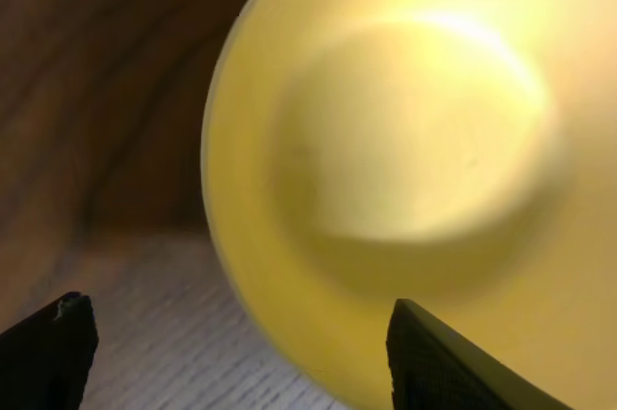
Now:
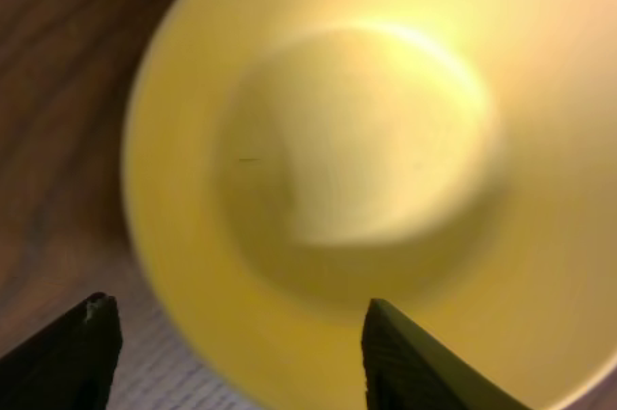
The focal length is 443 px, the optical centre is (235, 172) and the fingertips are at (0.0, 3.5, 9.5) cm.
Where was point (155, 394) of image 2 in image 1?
[200, 383]
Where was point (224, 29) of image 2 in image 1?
[286, 20]
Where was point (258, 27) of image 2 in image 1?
[316, 23]
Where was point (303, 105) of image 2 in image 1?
[359, 99]
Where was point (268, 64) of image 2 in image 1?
[327, 58]
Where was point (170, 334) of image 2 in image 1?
[220, 324]
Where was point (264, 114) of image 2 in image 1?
[320, 107]
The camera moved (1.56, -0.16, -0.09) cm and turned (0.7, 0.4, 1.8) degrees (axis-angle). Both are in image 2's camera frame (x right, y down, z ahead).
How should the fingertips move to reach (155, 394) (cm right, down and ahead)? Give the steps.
In image 1: (200, 383)
Lens distortion: small
Corrected for the turn = (200, 383) rotated by (-0.7, -0.4, -1.8) degrees = (203, 391)
Disparity in x = 203 - 155 = 48 px
Pixels from centre = 203 - 235 = -32 px
Depth = (focal length * move right - pixels from centre * move ahead) / disparity = (443 * 1.56 - (-32) * (-0.09)) / 48 = (691.08 - 2.88) / 48 = 688.2 / 48 = 14.3 cm
Right of the camera = (x - centre x) * depth / focal length = (155 - 235) * 14.3 / 443 = -2.6 cm
Down from the camera = (y - centre y) * depth / focal length = (394 - 172) * 14.3 / 443 = 7.2 cm
From the fingertips = (right, down, depth) - fingertips = (-2.6, 7.2, 14.3) - (0.0, 3.5, 9.5) = (-2.6, 3.7, 4.8) cm
Is that point where the fingertips would close? no
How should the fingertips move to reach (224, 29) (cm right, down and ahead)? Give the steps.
In image 1: (286, 20)
Lens distortion: small
Corrected for the turn = (286, 20) rotated by (-0.7, -0.4, -1.8) degrees = (278, 25)
Disparity in x = 278 - 224 = 54 px
Pixels from centre = 278 - 235 = 43 px
Depth = (focal length * move right - pixels from centre * move ahead) / disparity = (443 * 1.56 - 43 * (-0.09)) / 54 = (691.08 - (-3.87)) / 54 = 694.95 / 54 = 12.9 cm
Right of the camera = (x - centre x) * depth / focal length = (224 - 235) * 12.9 / 443 = -0.3 cm
Down from the camera = (y - centre y) * depth / focal length = (29 - 172) * 12.9 / 443 = -4.2 cm
From the fingertips = (right, down, depth) - fingertips = (-0.3, -4.2, 12.9) - (0.0, 3.5, 9.5) = (-0.3, -7.7, 3.4) cm
Is that point where the fingertips would close? no
